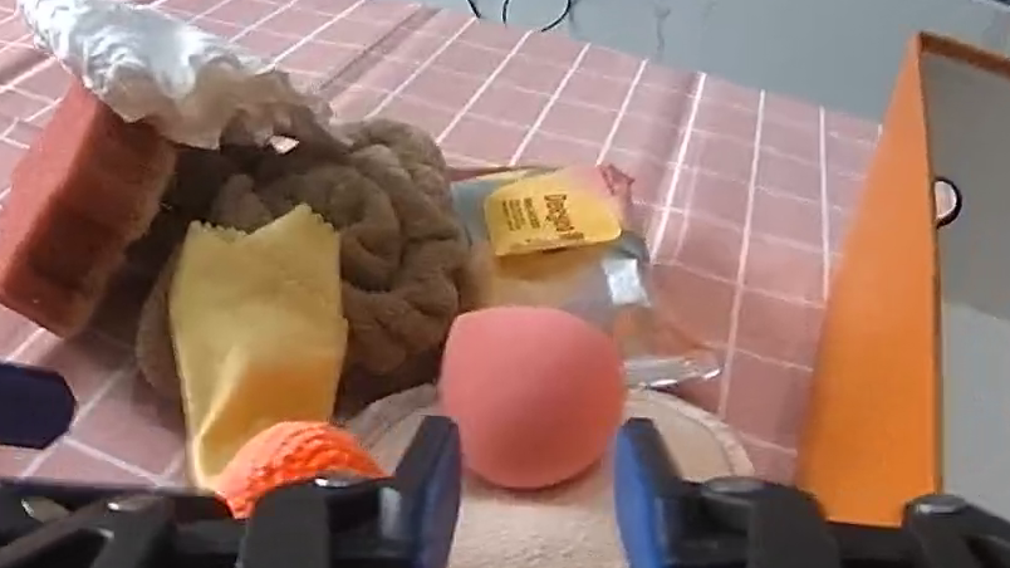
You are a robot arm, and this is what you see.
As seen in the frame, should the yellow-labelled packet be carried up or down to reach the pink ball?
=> down
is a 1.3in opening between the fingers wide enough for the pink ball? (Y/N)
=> N
